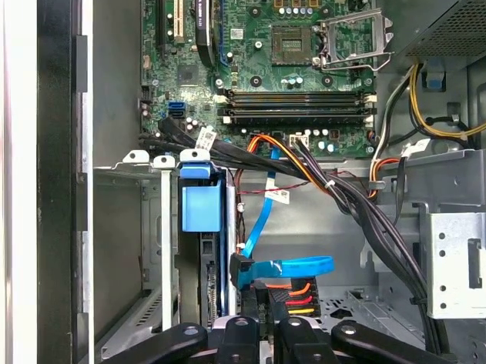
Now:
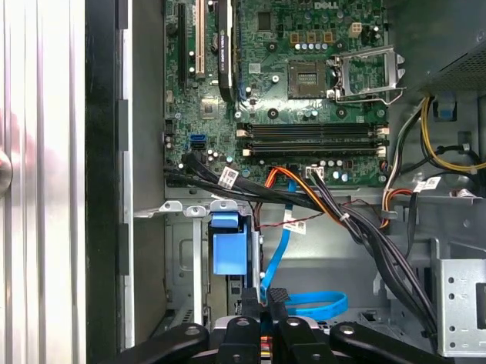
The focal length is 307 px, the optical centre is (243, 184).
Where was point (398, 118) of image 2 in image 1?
[386, 88]
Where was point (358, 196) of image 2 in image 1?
[345, 168]
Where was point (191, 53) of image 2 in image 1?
[169, 16]
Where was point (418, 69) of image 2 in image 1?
[407, 31]
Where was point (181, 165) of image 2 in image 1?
[158, 134]
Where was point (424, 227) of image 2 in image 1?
[413, 194]
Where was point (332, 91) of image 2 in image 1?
[317, 59]
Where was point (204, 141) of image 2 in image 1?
[183, 109]
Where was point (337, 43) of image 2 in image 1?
[323, 9]
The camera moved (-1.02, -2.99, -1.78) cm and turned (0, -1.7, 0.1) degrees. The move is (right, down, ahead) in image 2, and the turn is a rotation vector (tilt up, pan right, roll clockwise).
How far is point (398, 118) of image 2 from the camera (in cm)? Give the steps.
In image 1: (386, 88)
Lens distortion: small
With the camera's turn undone = (386, 88) rotated by (0, 1.7, -0.1) degrees = (397, 86)
Shift in y = 86 − 118 = -32 px
Pixels from centre = 86 − 184 = -98 px
Depth = (focal length × move down − pixels from centre × move ahead) ÷ shift = (307 × (-2.99) − (-98) × (-1.78)) ÷ (-32) = (-917.93 − 174.44) ÷ (-32) = -1092.37 ÷ (-32) = 34.1 cm
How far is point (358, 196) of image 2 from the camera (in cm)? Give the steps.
In image 1: (345, 168)
Lens distortion: small
With the camera's turn undone = (345, 168) rotated by (0, 1.7, -0.1) degrees = (355, 168)
Shift in y = 168 − 196 = -28 px
Pixels from centre = 168 − 184 = -16 px
Depth = (focal length × move down − pixels from centre × move ahead) ÷ shift = (307 × (-2.99) − (-16) × (-1.78)) ÷ (-28) = (-917.93 − 28.48) ÷ (-28) = -946.41 ÷ (-28) = 33.8 cm
